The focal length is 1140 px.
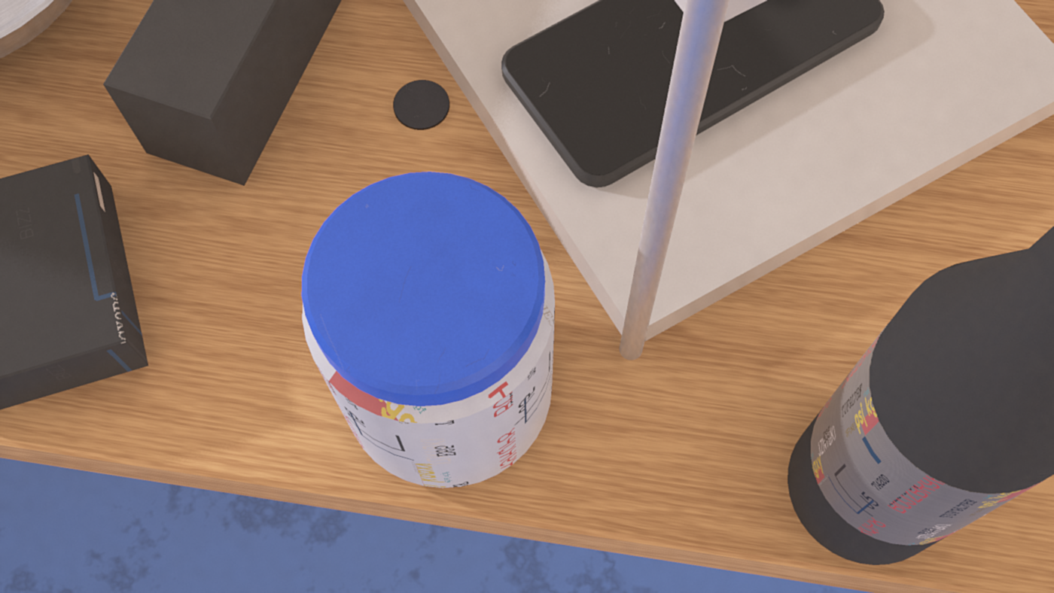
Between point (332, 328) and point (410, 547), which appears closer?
point (332, 328)

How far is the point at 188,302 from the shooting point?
18.09 inches

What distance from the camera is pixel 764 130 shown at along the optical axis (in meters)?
0.47

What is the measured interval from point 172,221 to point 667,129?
10.17 inches

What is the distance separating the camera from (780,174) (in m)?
0.46

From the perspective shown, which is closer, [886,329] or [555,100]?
[886,329]

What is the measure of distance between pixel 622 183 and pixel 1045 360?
0.22 metres

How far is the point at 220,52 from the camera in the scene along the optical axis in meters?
0.44

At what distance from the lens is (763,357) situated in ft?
1.47

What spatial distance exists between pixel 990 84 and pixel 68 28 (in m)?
0.40

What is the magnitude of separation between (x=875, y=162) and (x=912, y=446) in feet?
0.61

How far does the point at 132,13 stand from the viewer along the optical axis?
51.4 cm

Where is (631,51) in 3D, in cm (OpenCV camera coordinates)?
(4.3, -10.2, 47.4)

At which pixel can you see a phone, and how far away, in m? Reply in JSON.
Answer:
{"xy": [628, 65], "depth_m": 0.471}

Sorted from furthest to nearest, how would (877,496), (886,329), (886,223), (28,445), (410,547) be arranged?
(410,547) → (886,223) → (28,445) → (877,496) → (886,329)

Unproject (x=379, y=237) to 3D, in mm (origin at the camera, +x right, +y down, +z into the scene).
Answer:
(-45, -18, 348)

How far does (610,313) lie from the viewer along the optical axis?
0.45 meters

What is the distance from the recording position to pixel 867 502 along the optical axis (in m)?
0.36
